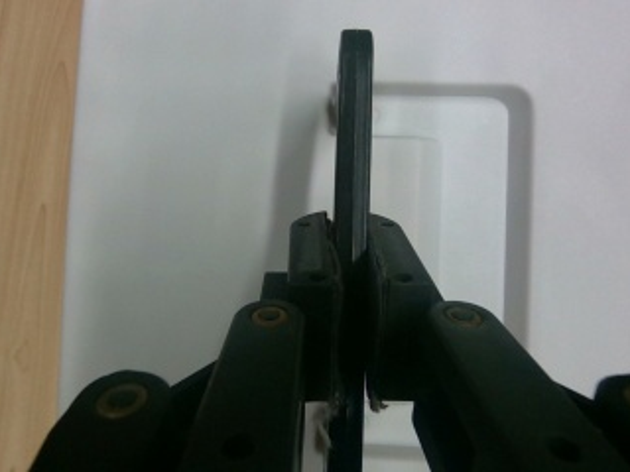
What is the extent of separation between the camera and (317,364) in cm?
8.1

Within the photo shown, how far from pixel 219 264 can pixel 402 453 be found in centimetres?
16.2

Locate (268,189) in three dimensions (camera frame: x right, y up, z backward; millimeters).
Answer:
(-30, 30, -276)

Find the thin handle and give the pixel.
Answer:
(355,118)

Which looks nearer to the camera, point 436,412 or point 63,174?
point 436,412

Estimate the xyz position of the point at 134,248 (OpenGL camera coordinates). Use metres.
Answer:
(-0.119, -0.008, -0.277)

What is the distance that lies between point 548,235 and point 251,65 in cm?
21.7

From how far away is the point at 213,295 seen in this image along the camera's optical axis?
27.4 cm

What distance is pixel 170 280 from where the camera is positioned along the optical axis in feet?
0.90

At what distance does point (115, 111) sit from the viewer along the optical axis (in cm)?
28.3

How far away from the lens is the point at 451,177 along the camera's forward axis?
271mm

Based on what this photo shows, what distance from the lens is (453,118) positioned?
27.3cm

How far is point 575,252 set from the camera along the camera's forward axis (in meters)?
0.27

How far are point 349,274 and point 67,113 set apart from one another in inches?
10.85

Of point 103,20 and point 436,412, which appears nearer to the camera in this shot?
point 436,412

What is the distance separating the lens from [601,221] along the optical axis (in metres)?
0.27

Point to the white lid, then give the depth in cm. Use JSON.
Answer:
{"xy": [199, 148], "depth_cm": 27.9}

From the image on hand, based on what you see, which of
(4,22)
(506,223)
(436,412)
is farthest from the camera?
(4,22)

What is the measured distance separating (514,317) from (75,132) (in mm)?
309
